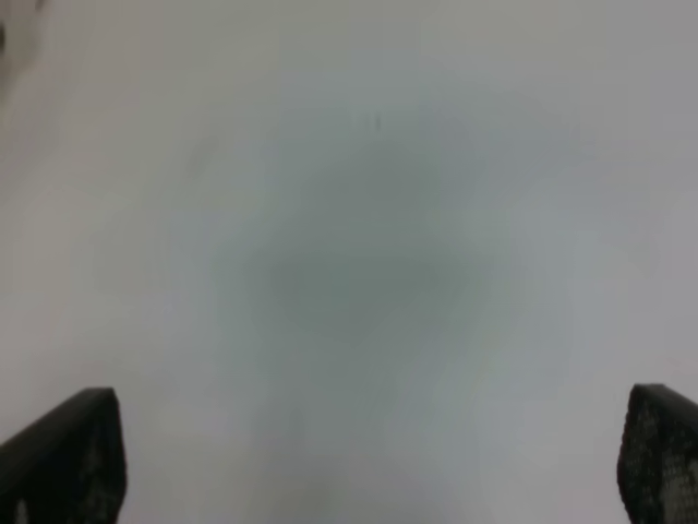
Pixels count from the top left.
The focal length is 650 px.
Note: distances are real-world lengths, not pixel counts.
[INFO] distance between the point at (x=442, y=126) and the point at (x=38, y=191): 279 millimetres
[INFO] depth to the point at (x=489, y=361): 355 millimetres
[INFO] depth separation the point at (x=74, y=296) to the point at (x=94, y=72): 121 millimetres
